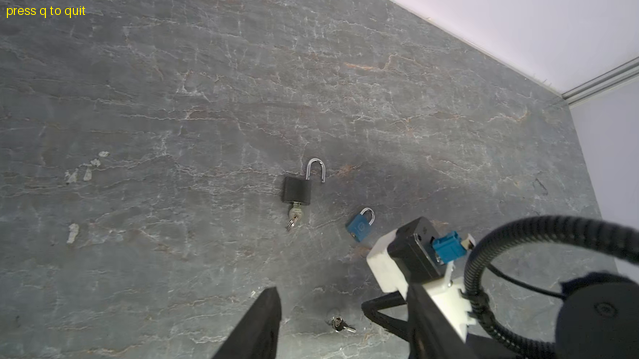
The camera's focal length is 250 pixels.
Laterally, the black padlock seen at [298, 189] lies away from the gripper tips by 4.5 cm to the left.
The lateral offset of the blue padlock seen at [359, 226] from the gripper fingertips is 2.9 cm to the right.
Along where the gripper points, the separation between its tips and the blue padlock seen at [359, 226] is 18.1 cm.
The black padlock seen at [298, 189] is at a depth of 29.3 cm.
